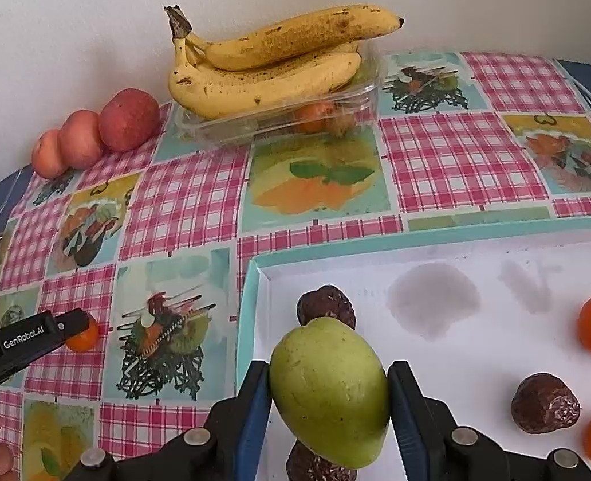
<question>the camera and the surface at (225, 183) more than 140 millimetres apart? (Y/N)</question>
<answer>Y</answer>
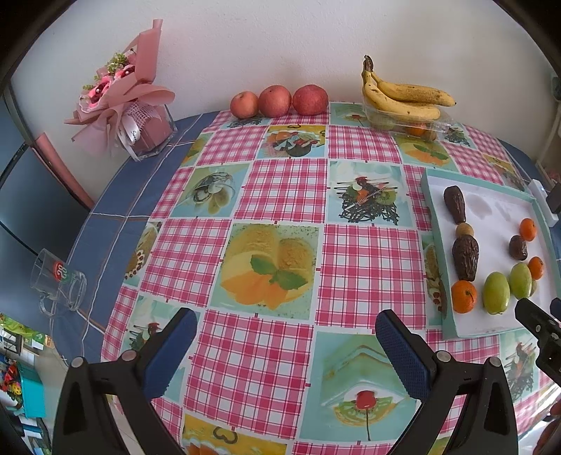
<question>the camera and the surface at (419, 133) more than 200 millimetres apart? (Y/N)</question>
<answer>Y</answer>
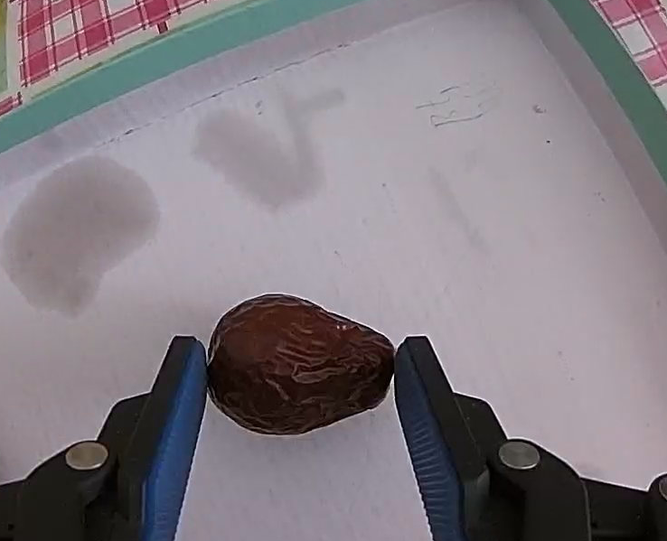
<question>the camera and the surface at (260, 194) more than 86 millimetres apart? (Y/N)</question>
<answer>Y</answer>
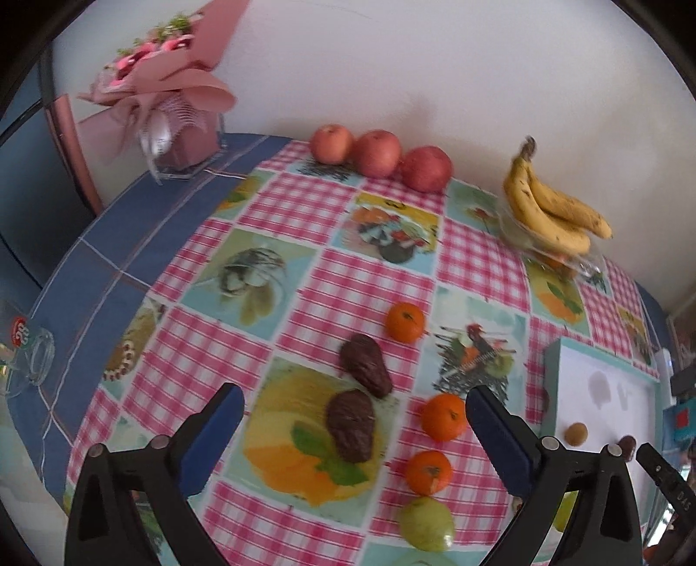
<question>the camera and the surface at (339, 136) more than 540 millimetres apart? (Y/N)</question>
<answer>N</answer>
